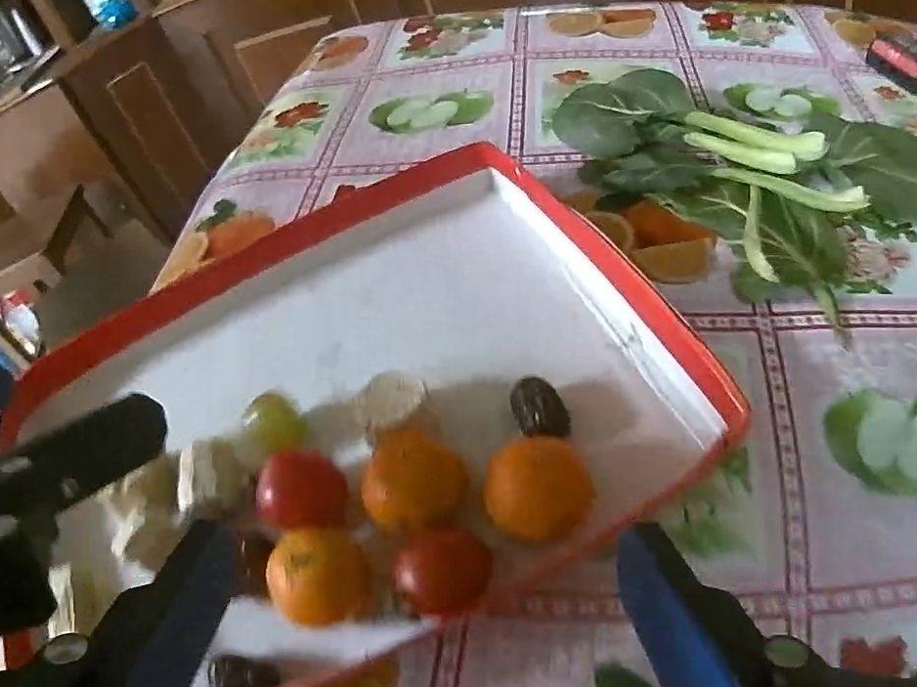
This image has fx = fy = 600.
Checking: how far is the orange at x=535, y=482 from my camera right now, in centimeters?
18.4 centimeters.

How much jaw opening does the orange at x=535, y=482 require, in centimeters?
3.5 centimeters.

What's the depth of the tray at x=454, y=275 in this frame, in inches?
11.1 inches.

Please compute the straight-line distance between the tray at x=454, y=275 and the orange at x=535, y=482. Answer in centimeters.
12.8 centimeters.

